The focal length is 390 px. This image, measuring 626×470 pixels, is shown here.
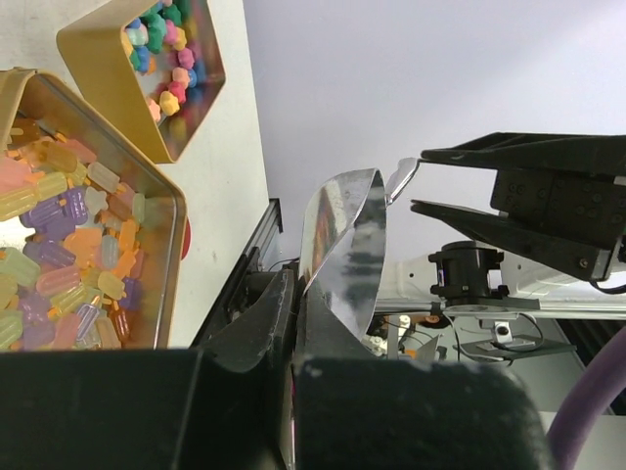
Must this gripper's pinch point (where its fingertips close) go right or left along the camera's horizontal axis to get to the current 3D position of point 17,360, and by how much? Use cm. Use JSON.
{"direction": "left", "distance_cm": 2.0}

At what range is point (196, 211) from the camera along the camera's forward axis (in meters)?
0.50

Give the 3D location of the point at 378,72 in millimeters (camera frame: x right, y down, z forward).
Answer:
(135, -334, 770)

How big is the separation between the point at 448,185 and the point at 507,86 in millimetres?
228

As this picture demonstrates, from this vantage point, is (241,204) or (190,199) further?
(241,204)

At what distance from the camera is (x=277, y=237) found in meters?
0.96

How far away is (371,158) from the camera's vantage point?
2.817ft

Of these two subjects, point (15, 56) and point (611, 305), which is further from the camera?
point (611, 305)

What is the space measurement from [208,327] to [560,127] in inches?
30.74

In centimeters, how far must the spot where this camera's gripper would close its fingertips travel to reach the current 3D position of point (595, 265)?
19.0

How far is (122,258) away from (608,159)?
1.165 ft

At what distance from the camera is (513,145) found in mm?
278

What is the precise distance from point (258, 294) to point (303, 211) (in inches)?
13.20

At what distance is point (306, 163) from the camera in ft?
2.90

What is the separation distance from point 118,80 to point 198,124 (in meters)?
0.12

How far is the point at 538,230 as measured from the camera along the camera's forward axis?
0.26 m

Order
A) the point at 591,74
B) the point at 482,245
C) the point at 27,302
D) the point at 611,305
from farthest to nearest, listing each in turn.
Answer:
the point at 611,305 → the point at 591,74 → the point at 482,245 → the point at 27,302

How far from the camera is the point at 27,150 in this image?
23.5 cm

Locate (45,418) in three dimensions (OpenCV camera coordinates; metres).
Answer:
(-0.021, 0.014, 0.030)

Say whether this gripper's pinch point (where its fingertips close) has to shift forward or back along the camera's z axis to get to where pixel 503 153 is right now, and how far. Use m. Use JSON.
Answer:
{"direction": "forward", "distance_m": 0.104}

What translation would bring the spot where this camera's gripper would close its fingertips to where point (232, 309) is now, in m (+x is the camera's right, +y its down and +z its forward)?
(-0.121, 0.096, 0.468)

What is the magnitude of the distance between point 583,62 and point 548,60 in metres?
0.06

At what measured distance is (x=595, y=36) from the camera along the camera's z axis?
0.69 m

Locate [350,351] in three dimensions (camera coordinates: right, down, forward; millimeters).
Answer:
(8, 22, 76)

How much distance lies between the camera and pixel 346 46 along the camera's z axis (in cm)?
75.2

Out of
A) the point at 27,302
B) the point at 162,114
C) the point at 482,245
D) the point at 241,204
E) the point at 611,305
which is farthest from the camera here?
the point at 611,305

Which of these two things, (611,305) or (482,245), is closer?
(482,245)
